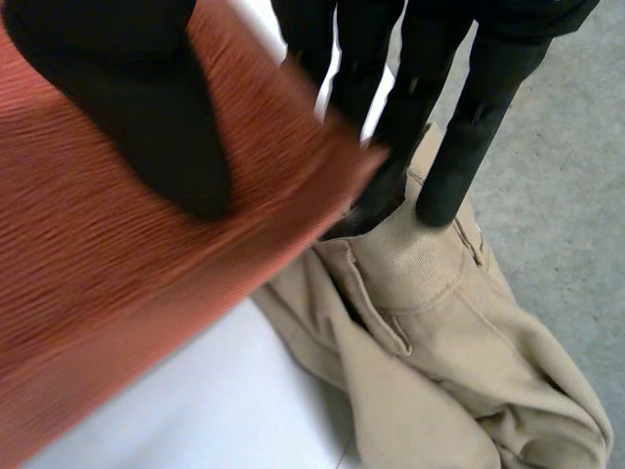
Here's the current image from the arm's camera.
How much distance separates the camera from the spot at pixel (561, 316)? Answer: roughly 568 mm
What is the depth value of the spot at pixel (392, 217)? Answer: roughly 141 mm
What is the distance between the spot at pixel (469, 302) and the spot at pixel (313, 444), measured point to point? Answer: roughly 101 mm
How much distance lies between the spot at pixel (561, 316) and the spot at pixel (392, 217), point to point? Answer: roughly 565 mm
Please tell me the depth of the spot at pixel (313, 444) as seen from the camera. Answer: roughly 183 mm
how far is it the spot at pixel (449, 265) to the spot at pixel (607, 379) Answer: roughly 612 mm
